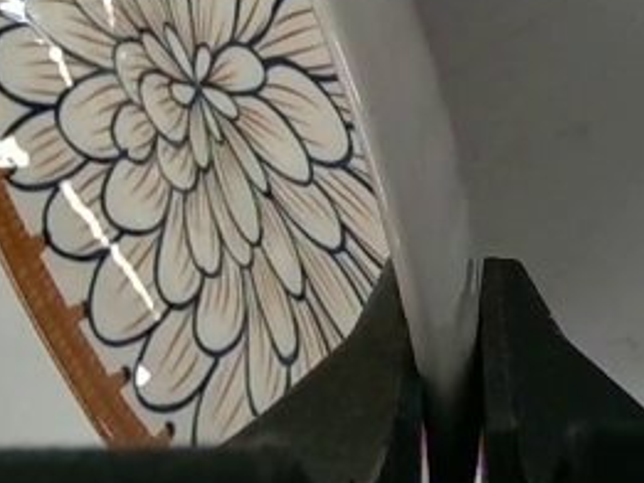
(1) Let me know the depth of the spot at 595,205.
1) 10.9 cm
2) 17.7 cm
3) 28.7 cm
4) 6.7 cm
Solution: 2
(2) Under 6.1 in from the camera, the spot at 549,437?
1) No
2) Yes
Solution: 2
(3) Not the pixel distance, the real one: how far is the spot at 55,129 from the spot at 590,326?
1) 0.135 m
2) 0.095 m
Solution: 1
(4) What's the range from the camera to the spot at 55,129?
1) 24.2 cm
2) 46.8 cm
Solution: 1
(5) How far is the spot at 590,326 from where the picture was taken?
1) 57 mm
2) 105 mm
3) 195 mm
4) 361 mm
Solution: 3
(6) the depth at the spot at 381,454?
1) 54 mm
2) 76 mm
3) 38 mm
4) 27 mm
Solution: 2
